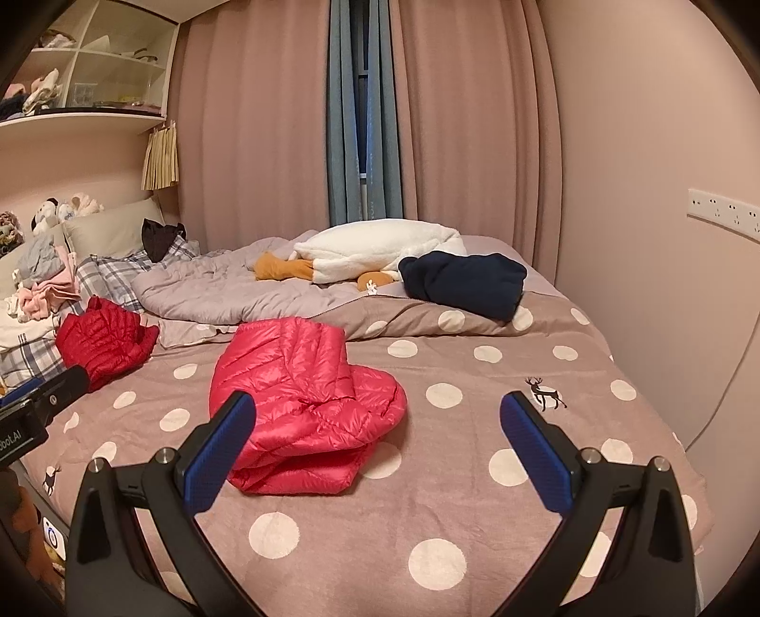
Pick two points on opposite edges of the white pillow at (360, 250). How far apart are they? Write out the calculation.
Real size: about 56.9 cm
Endpoints: (291, 254), (463, 245)
Size in pixels = sqrt((463 - 291)^2 + (254 - 245)^2) = 172 px
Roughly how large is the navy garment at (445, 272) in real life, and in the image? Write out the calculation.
Real size: about 32.0 cm
Endpoints: (400, 261), (522, 293)
Size in pixels = sqrt((522 - 400)^2 + (293 - 261)^2) = 126 px
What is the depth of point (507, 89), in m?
1.030
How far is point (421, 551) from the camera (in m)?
0.236
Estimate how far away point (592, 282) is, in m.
1.057
